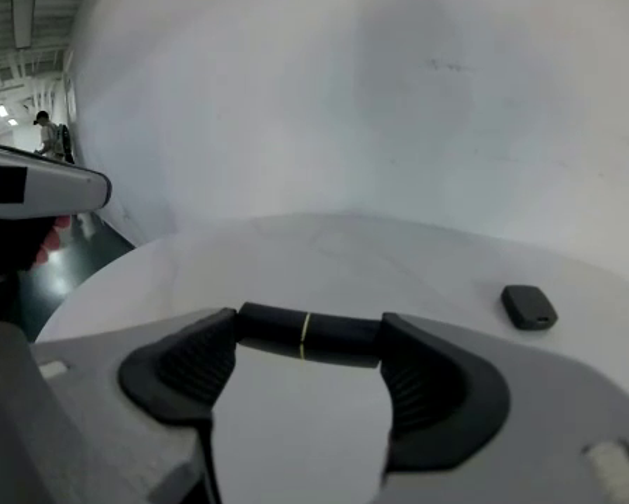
Q: Which is the more faraway one, the surface at x=480, y=134 or the black lipstick tube at x=343, y=336?
1) the black lipstick tube at x=343, y=336 2) the surface at x=480, y=134
A: 2
Q: Work out which of the surface at x=219, y=303 and the surface at x=232, y=399 is closer to the camera.
1) the surface at x=232, y=399 2) the surface at x=219, y=303
A: 1
Q: Would you say the surface at x=204, y=340 lies more than 100 millimeters from where the camera is?
1) No 2) Yes
A: 1
Q: which one is more distant the surface at x=434, y=188 or the surface at x=367, y=378
1) the surface at x=367, y=378 2) the surface at x=434, y=188
A: 2
Q: What distance separates the surface at x=207, y=396 from the camera?
1) 115 millimeters 2) 73 millimeters
A: 2
Q: The surface at x=367, y=378 and the black lipstick tube at x=343, y=336: distance?
1) 129 millimeters 2) 266 millimeters
A: 1
Q: Length of the straight line joining the surface at x=480, y=134 and the surface at x=219, y=303?
1) 1068 millimeters 2) 505 millimeters 3) 2259 millimeters
A: 2
